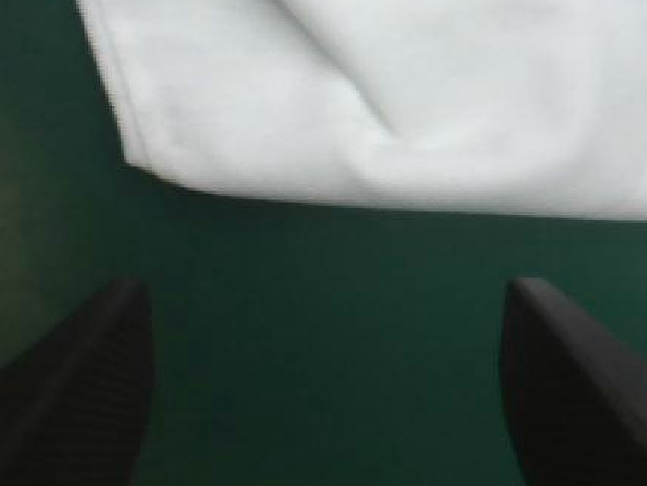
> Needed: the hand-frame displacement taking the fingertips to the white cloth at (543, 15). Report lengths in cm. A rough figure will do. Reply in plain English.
Reaching the white cloth means the fingers travel 5 cm to the right, 4 cm up and 8 cm forward.
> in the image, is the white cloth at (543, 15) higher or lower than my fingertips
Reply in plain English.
In the image, the white cloth at (543, 15) appears higher than the fingertips.
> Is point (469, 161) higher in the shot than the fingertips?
Yes.
